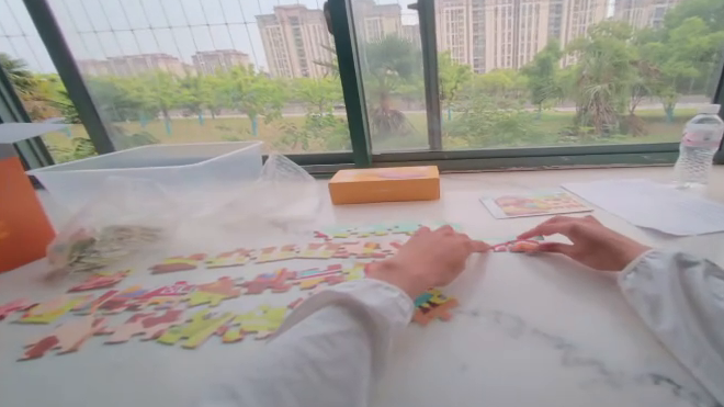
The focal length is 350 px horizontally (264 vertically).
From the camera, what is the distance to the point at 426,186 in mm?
688

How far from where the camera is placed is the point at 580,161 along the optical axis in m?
0.842

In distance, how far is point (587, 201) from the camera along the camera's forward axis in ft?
1.969

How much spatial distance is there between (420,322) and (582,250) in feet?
0.719

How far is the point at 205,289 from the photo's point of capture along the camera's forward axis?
0.491 meters

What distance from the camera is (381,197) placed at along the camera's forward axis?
698 millimetres

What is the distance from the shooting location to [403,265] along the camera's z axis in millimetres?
358

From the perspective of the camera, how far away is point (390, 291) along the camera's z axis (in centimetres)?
32.0

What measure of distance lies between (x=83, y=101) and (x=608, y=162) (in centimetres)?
143.2

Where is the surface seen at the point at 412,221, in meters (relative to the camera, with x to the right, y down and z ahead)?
(0.092, 0.041, 0.615)

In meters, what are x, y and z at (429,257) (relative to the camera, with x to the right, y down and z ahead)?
(0.074, 0.075, 0.371)

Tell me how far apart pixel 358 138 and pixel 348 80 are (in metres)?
0.181

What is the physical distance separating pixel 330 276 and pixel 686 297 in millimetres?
384

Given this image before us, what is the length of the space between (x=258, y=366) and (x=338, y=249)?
0.277m

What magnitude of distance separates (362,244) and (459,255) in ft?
0.623

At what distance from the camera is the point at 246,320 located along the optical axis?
16.25 inches

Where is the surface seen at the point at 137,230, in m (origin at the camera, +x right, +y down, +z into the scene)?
(-0.342, 0.051, 0.639)

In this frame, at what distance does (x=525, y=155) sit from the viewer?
0.882m
